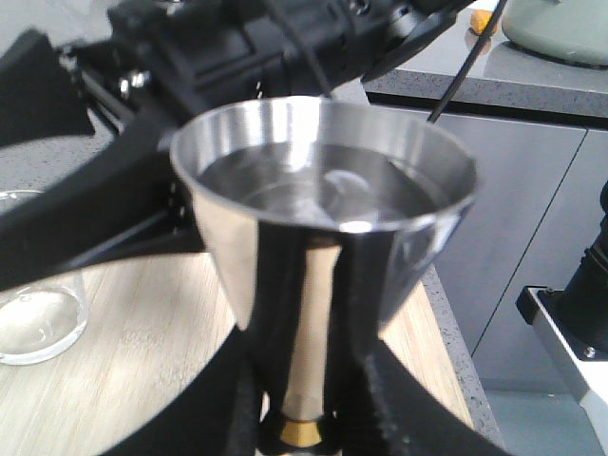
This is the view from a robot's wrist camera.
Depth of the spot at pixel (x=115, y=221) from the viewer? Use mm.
About 159 mm
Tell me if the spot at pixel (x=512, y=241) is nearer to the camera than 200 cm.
Yes
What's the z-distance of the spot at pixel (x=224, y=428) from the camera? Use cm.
About 6.3 cm
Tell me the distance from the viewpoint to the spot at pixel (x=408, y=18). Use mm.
About 249 mm
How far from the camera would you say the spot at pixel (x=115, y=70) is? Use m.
About 0.214 m
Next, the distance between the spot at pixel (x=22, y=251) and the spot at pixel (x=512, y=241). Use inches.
About 36.5 in
